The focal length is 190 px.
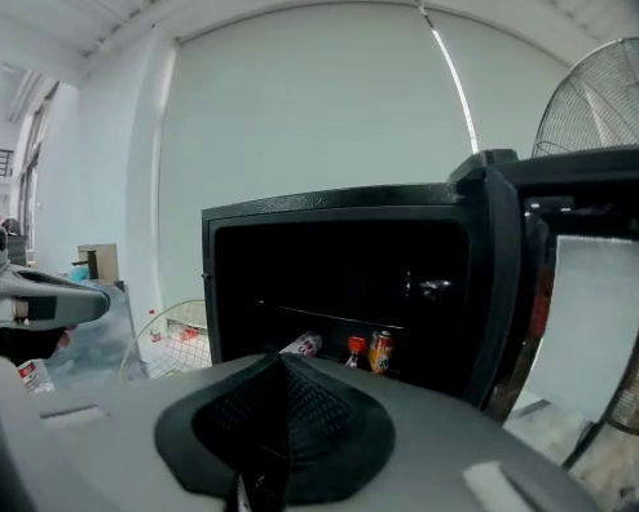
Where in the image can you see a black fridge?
(336, 282)

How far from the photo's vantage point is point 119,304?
68.2 cm

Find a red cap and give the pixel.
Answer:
(356,347)

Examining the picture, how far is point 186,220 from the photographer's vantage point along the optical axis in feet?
3.116

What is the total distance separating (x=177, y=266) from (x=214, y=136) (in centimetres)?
80.0

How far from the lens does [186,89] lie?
0.867 meters

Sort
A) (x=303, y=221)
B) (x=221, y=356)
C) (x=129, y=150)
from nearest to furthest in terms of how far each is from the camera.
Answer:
(x=303, y=221), (x=221, y=356), (x=129, y=150)

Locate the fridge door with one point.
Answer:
(564, 310)

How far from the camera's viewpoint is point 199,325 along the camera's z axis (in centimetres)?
101.9

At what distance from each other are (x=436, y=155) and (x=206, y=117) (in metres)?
1.256

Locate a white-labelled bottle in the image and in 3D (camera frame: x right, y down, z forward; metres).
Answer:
(303, 347), at (-0.036, 0.235, 0.480)

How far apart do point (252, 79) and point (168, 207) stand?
91.2 cm

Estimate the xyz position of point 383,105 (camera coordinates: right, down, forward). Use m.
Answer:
(0.346, -0.735, 0.843)

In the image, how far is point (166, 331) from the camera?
95.9 cm

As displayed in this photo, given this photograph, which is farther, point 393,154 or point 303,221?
point 393,154

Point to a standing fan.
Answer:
(634,102)

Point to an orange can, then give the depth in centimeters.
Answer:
(382, 349), 45.9 centimeters

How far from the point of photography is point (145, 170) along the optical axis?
0.842 m

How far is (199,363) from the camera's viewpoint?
80.3 centimetres

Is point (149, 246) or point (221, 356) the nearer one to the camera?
point (221, 356)

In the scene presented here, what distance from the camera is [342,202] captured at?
0.214m

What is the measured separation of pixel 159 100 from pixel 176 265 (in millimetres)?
1168

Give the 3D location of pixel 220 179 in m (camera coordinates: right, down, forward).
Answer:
(-0.513, -0.417, 0.920)
